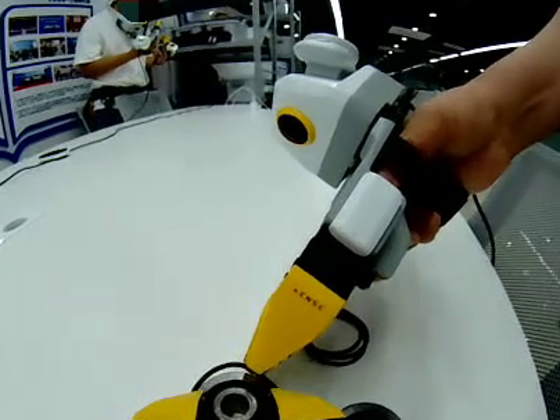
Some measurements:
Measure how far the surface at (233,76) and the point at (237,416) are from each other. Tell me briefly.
Looks like 267.9 centimeters.
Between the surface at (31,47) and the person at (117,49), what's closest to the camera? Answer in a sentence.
That's the person at (117,49).
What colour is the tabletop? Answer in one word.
White
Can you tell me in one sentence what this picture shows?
A hand holds a white, grey and yellow handheld gripper device over a white table, while someone in a white shirt stands in the background.
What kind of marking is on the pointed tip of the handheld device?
Small dark printed lettering
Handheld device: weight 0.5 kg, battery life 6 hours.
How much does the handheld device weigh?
The handheld device weighs 0.5 kg.
